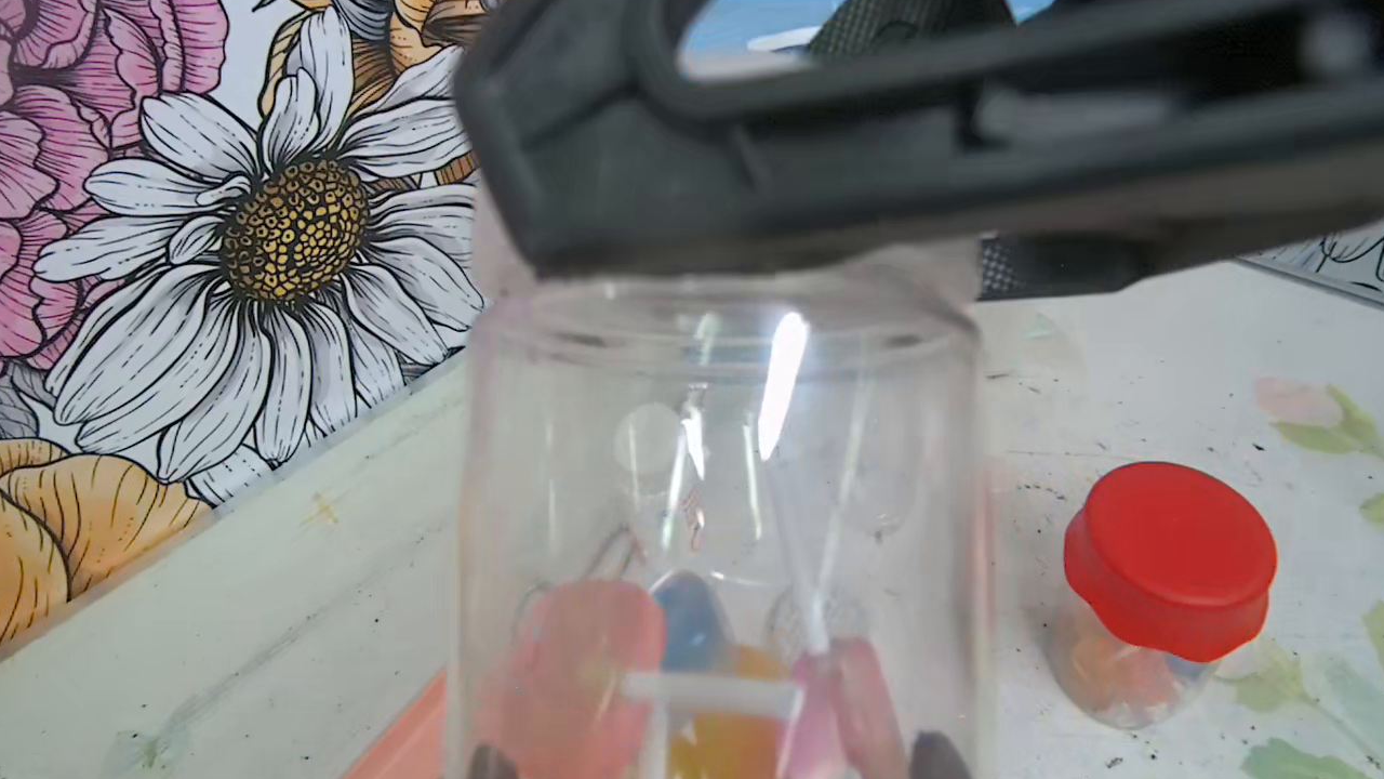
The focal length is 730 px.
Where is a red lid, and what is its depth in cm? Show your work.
Pixel: (1169, 543)
Edges: (1145, 647), (1195, 470)
Apparent span = sqrt((1195 - 1145)**2 + (647 - 470)**2) = 184 px
Real span ~ 7.1 cm
Distance = focal length * real span / apparent span = 730 * 7.1 / 184 = 28.2 cm
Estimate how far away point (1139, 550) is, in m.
0.278
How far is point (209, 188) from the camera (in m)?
0.456
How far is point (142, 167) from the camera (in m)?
0.430
